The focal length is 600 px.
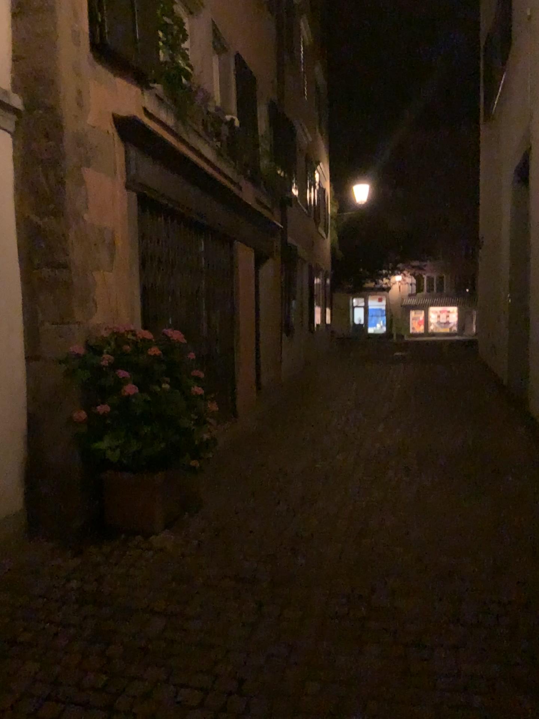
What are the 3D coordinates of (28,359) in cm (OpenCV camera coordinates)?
(-149, 5, 371)

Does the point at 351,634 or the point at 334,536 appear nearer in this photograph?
the point at 351,634

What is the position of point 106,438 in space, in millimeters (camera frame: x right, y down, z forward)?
(-967, 517, 3586)

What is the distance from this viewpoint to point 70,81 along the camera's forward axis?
3723 millimetres

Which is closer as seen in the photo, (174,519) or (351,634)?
(351,634)

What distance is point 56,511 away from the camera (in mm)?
3736

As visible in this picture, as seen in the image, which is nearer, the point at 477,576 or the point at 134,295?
the point at 477,576

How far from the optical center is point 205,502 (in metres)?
4.32

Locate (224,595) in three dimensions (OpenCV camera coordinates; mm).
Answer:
(-221, 1232, 3031)

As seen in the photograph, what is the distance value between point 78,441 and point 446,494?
2.57 metres

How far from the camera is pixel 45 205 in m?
3.63

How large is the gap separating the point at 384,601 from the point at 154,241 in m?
3.17

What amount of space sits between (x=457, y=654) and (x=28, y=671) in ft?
5.75

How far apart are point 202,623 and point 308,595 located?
0.56 meters

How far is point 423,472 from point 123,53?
12.7ft

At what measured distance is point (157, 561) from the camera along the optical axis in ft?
11.2

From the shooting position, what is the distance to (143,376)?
386cm

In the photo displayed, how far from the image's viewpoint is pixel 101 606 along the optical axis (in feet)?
9.63

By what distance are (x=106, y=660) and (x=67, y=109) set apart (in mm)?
3063

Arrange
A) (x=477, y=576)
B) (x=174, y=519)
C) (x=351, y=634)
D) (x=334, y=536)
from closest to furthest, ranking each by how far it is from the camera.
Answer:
1. (x=351, y=634)
2. (x=477, y=576)
3. (x=334, y=536)
4. (x=174, y=519)

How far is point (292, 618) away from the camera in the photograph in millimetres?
2820

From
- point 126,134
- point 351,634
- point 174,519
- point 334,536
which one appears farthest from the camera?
point 126,134

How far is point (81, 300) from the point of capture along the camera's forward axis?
378cm
